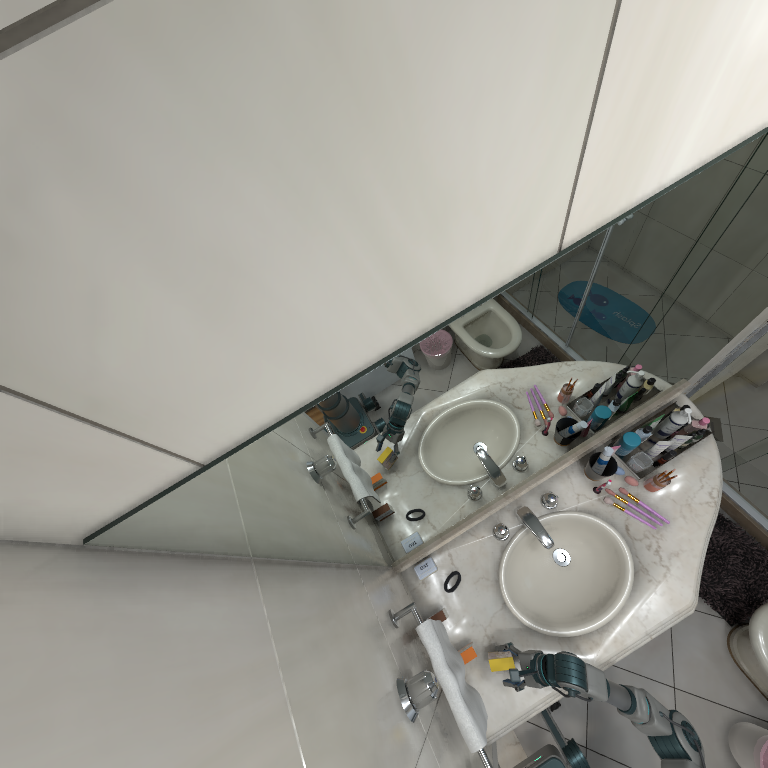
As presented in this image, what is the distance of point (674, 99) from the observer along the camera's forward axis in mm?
219

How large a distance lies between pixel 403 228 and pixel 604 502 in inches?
53.95

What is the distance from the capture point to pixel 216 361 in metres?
0.20

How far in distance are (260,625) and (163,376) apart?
36.5cm

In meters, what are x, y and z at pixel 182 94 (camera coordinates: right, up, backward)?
(-0.068, 0.098, -0.114)

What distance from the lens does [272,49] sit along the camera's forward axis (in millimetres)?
116

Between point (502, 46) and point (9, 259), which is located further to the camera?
point (502, 46)

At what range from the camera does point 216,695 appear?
0.30 meters

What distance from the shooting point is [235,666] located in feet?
1.11

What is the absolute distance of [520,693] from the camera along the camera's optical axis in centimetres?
102.2

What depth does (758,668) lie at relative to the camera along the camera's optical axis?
1.43 meters

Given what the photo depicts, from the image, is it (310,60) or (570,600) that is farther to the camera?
(570,600)

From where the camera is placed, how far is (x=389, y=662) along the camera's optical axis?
0.70 metres

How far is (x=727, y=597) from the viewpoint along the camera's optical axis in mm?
1636

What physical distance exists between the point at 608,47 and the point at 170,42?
0.20 metres

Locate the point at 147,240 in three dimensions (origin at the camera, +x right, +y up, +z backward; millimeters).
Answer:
(-98, 59, -140)

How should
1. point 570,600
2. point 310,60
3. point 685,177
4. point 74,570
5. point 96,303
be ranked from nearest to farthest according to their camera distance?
1. point 310,60
2. point 96,303
3. point 74,570
4. point 685,177
5. point 570,600

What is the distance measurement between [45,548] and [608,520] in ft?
4.69

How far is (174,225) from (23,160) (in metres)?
0.04

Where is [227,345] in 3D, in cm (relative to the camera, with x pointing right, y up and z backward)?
(-9.0, 2.2, -19.5)

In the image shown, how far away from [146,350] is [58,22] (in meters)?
0.12

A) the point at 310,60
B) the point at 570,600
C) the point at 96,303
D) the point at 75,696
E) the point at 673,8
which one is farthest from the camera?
the point at 570,600

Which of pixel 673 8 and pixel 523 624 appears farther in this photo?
pixel 523 624
